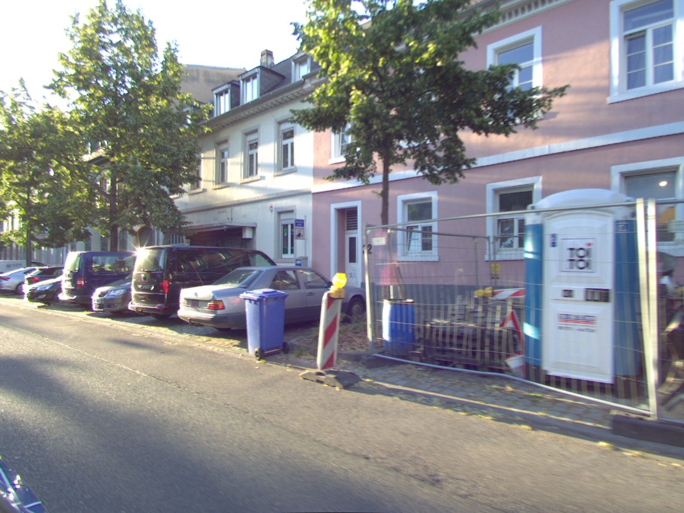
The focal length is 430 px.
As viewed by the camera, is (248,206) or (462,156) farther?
(248,206)

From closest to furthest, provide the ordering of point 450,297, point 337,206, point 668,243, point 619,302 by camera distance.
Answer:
1. point 668,243
2. point 619,302
3. point 450,297
4. point 337,206

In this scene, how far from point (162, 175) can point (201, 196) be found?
176 inches

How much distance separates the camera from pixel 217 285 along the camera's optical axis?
28.9 ft

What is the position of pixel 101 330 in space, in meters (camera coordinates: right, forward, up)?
(-5.73, 10.09, -1.70)

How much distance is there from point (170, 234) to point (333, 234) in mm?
9546

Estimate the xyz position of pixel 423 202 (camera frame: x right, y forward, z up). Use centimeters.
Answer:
(255, 1350, 167)

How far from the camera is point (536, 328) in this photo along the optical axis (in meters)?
5.90

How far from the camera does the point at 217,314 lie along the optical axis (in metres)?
7.87

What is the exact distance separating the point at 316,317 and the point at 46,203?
23.4 m

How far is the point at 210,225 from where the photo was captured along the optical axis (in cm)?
2098

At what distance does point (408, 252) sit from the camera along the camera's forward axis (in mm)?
13796

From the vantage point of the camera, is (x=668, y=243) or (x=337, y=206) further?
(x=337, y=206)

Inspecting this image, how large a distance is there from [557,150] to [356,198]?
257 inches

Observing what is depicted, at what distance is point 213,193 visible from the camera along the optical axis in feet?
68.6

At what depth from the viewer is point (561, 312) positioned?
5070mm

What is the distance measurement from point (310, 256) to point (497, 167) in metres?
7.65

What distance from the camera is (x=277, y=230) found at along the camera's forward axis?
17.9 m

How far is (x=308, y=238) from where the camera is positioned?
54.2ft

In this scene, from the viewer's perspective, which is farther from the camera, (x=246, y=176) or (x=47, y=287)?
(x=246, y=176)

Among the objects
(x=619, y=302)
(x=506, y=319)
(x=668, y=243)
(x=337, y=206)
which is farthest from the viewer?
(x=337, y=206)

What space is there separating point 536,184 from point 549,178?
33cm

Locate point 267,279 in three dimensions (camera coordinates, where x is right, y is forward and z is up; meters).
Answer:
(-1.54, 8.75, -0.45)
